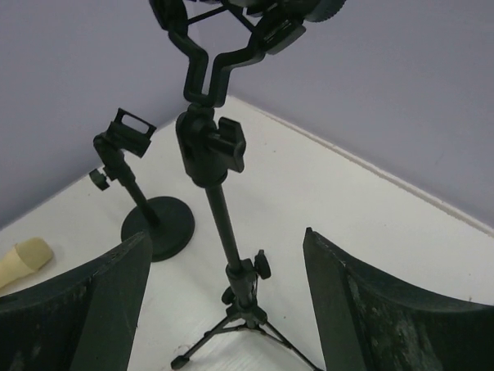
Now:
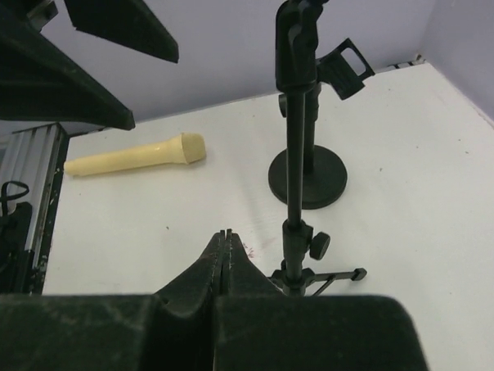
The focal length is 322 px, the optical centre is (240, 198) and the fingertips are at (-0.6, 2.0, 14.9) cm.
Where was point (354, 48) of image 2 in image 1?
[130, 114]
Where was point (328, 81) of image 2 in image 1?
[122, 147]
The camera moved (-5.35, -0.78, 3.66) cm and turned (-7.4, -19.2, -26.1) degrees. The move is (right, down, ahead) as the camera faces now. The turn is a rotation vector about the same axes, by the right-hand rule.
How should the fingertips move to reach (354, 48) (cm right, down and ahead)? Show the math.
Match in image 1: (130, 114)
Lens distortion: small
Without the rotation = (130, 114) rotated by (7.4, 19.2, 26.1) degrees = (293, 56)
Parallax in x = 293 − 354 = -61 px
Pixels from centre = 293 − 240 = 53 px
Depth = (focal length × move right − pixels from centre × move ahead) ÷ parallax = (322 × (-5.35) − 53 × 3.66) ÷ (-61) = (-1722.7 − 193.98) ÷ (-61) = -1916.68 ÷ (-61) = 31.4 cm
Right of the camera ≈ 11.2 cm
Down from the camera ≈ -14.7 cm
Offset = (right, down, depth) − fingertips = (11.2, -14.7, 31.4) − (-0.6, 2.0, 14.9) = (11.8, -16.7, 16.5) cm
Is that point where the fingertips would close? no
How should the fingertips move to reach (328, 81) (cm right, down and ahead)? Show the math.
Match in image 1: (122, 147)
Lens distortion: small
Without the rotation = (122, 147) rotated by (7.4, 19.2, 26.1) degrees = (272, 85)
Parallax in x = 272 − 328 = -56 px
Pixels from centre = 272 − 240 = 32 px
Depth = (focal length × move right − pixels from centre × move ahead) ÷ parallax = (322 × (-5.35) − 32 × 3.66) ÷ (-56) = (-1722.7 − 117.12) ÷ (-56) = -1839.82 ÷ (-56) = 32.9 cm
Right of the camera = (x − centre x) × depth ÷ focal length = (328 − 240) × 32.9 ÷ 322 = 9.0 cm
Down from the camera = (y − centre y) × depth ÷ focal length = (81 − 198) × 32.9 ÷ 322 = -12.0 cm
Offset = (right, down, depth) − fingertips = (9.0, -12.0, 32.9) − (-0.6, 2.0, 14.9) = (9.6, -14.0, 18.0) cm
Is that point where the fingertips would close? no
